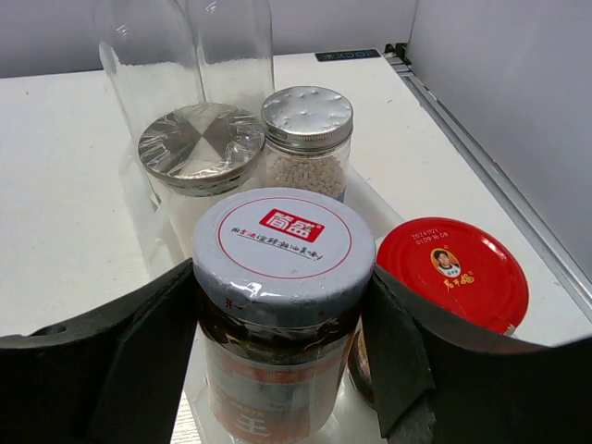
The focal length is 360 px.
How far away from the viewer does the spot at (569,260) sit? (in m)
About 0.362 metres
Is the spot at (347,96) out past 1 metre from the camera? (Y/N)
N
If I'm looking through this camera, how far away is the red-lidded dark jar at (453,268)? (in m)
About 0.158 metres
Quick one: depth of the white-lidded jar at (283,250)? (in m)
About 0.110 metres
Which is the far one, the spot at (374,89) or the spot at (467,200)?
The spot at (374,89)
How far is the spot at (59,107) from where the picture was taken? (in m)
About 0.503 metres
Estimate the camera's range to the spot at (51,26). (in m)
About 0.559 metres
